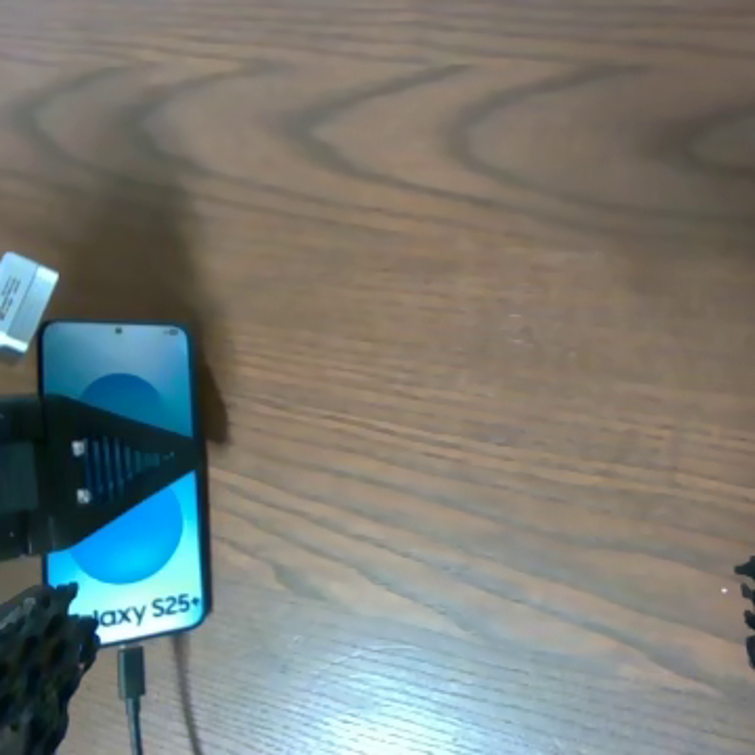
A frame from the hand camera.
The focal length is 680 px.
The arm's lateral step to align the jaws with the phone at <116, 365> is 0.136 m left.
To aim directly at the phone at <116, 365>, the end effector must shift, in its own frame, down.
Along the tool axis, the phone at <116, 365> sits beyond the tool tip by 0.235 m.
